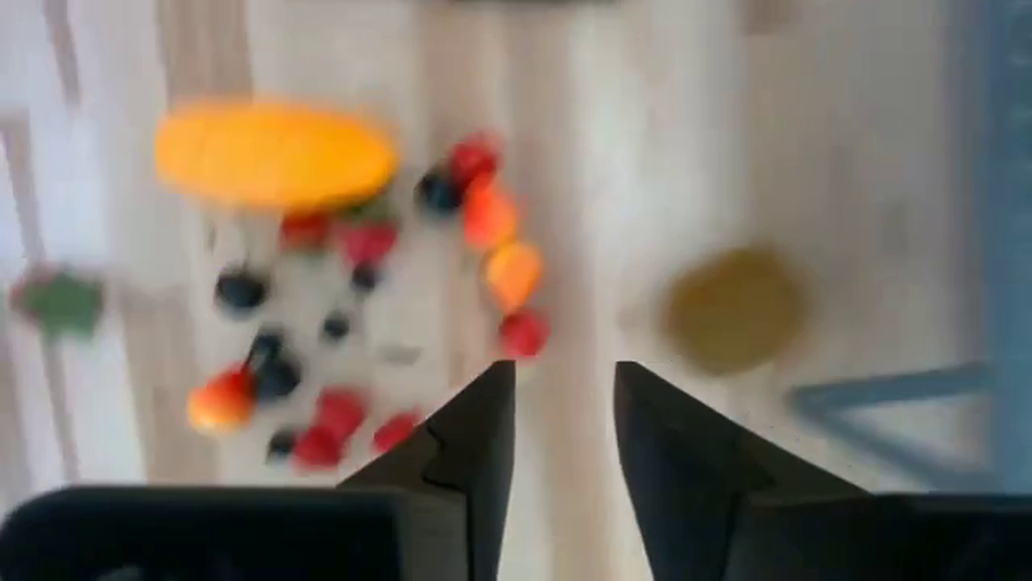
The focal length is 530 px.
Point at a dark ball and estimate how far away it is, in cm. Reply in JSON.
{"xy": [439, 192], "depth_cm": 26.6}
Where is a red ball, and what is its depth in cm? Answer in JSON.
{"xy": [524, 325], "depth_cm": 27.4}
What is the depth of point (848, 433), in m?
0.31
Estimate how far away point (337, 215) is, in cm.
26.0
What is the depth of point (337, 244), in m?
0.29
